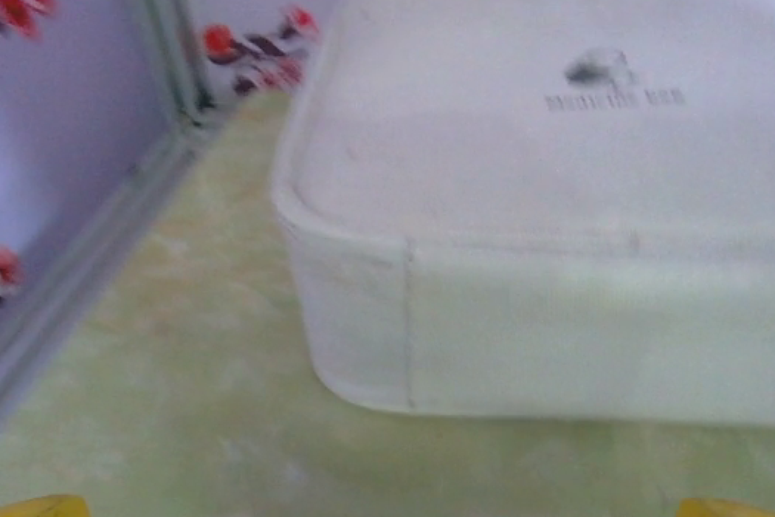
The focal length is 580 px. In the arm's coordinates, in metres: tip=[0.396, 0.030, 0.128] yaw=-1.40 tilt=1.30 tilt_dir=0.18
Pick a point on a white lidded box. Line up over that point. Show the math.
White lidded box: at (549, 176)
Going straight down, the gripper lands: below the image
Gap right in the image ≈ 0.056 m
Gap up in the image ≈ 0.127 m
Image right, in the arm's axes = (cos(yaw), sin(yaw)) = (cos(-1.40), sin(-1.40)) = (0.170, -0.985)
Image up, in the arm's axes = (-sin(yaw), cos(yaw)) = (0.985, 0.170)
Move = gap right * image right + gap up * image up = 0.056 * (0.170, -0.985) + 0.127 * (0.985, 0.170) = (0.135, -0.034) m
Target = tip + move = (0.396, 0.030) + (0.135, -0.034) = (0.531, -0.004) m
Length of the move = sqrt(0.135^2 + (-0.034)^2) = 0.139 m
Already lined up (within 0.02 m)? 0.139 >= 0.02, so no
